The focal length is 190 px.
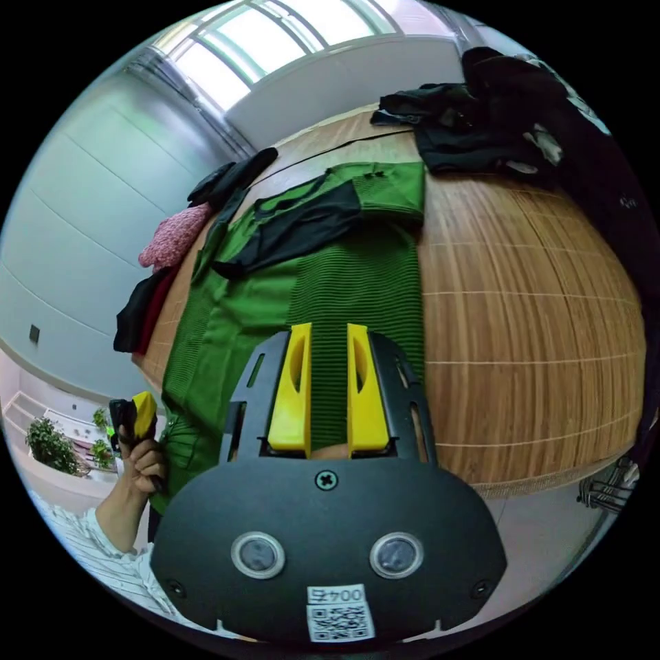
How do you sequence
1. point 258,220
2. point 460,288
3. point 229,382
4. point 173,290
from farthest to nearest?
point 173,290, point 258,220, point 229,382, point 460,288

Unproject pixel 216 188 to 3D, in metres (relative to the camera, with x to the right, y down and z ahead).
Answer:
(-0.572, -0.731, 0.679)

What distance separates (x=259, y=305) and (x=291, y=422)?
0.858ft

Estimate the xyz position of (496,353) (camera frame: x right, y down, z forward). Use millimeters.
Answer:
(156, 17, 143)

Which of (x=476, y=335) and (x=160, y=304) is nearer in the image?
(x=476, y=335)

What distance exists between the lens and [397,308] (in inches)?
7.77

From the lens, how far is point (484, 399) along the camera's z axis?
13.6 centimetres

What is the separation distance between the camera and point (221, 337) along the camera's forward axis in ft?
1.036

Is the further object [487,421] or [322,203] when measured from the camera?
[322,203]

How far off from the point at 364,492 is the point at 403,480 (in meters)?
0.012

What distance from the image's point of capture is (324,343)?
0.218m

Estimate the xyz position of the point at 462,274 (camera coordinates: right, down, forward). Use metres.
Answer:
(0.149, -0.070, 0.184)

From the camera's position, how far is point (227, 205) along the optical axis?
61.3 cm

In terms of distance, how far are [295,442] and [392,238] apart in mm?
257

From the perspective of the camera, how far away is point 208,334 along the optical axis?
34.0 cm

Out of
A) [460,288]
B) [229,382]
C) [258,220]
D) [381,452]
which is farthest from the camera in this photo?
[258,220]

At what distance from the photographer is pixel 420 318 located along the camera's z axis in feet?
0.602

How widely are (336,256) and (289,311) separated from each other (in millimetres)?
102

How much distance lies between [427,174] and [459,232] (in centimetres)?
17.9

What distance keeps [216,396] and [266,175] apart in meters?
0.858

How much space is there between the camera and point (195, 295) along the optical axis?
0.437 meters

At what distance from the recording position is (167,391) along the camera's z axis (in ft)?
1.135

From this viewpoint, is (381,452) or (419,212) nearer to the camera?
(381,452)
